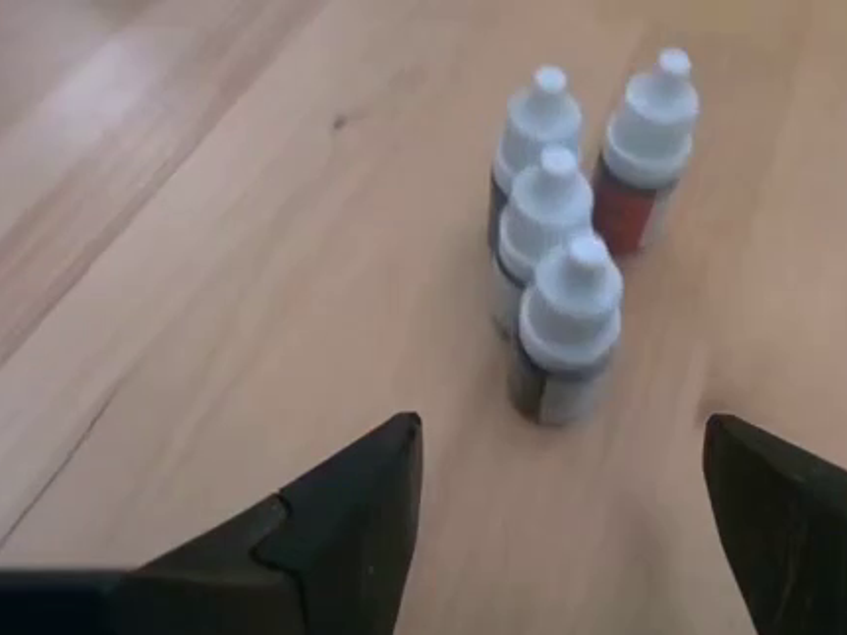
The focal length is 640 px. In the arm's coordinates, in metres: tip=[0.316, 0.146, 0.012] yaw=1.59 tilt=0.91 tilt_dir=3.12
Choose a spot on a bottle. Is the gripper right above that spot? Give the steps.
Bottle: pixel (645, 156)
Where the gripper would land: (546, 491)
Error right in the image ≈ 0.017 m
Error up in the image ≈ 0.058 m
Image right, in the arm's axes = (cos(yaw), sin(yaw)) = (cos(1.59), sin(1.59)) = (-0.019, 1.000)
Image up, in the arm's axes = (-sin(yaw), cos(yaw)) = (-1.000, -0.019)
Move = error right × image right + error up × image up = 0.017 × (-0.019, 1.000) + 0.058 × (-1.000, -0.019) = (-0.058, 0.016) m
Goal = tip + move = (0.316, 0.146) + (-0.058, 0.016) = (0.258, 0.162) m
Distance to move = √((-0.058)² + 0.016²) = 0.060 m
Lined up (within 0.02 m)? 0.060 ≥ 0.02, so no
